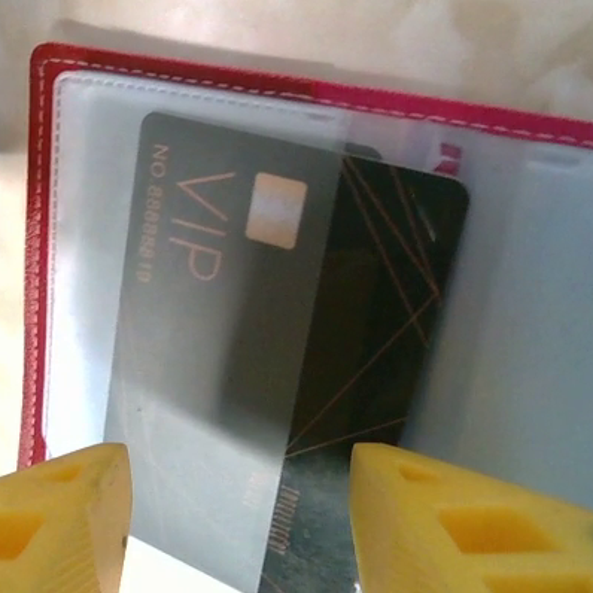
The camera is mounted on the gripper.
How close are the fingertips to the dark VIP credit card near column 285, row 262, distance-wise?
1.4 inches
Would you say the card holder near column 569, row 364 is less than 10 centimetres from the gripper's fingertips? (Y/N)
Y
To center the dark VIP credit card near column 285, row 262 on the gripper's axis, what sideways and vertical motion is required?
right by 0.3 inches; up by 1.0 inches
